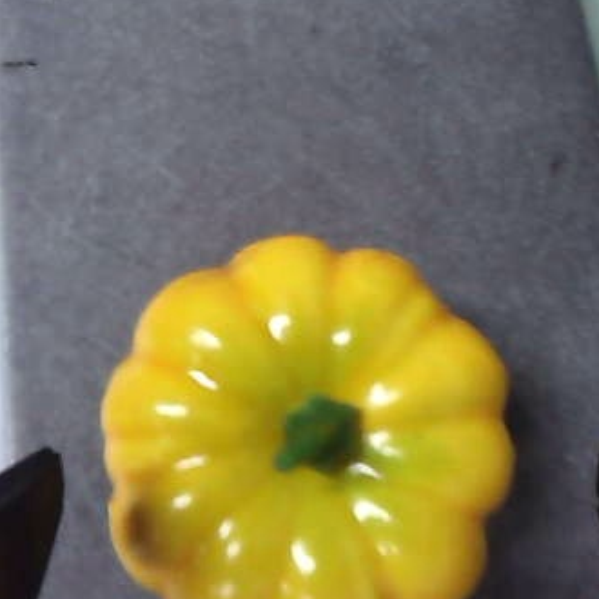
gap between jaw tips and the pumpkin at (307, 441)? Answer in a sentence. The Euclidean distance from the gripper fingertips to the pumpkin at (307, 441) is 1.2 centimeters.
